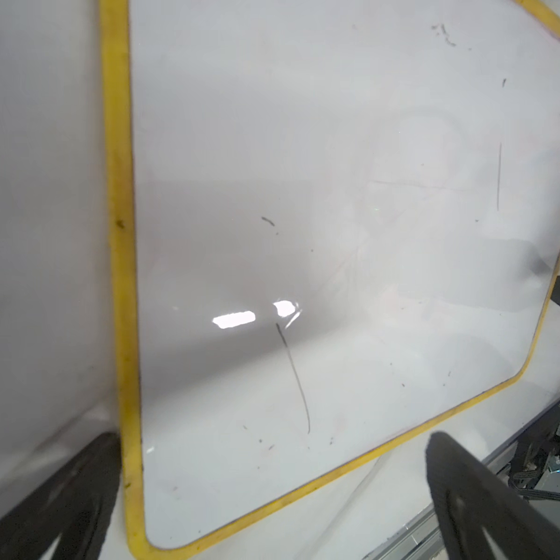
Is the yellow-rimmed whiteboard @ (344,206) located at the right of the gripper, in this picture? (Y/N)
Y
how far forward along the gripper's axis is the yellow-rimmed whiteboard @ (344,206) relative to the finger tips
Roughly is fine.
5 cm from the fingertips.
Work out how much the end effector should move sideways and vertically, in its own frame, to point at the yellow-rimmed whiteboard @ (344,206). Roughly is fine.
It's 2 cm right and 6 cm up.
